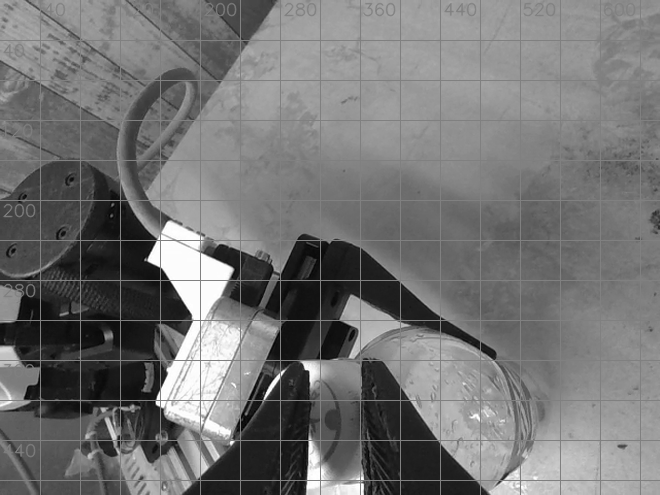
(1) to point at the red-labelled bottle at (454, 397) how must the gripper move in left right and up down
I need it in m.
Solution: right 0.046, then down 0.052
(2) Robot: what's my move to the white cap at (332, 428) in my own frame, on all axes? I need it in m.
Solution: left 0.001, then down 0.010, then back 0.005
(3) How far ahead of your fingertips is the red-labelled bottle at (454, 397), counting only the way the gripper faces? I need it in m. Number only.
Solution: 0.042
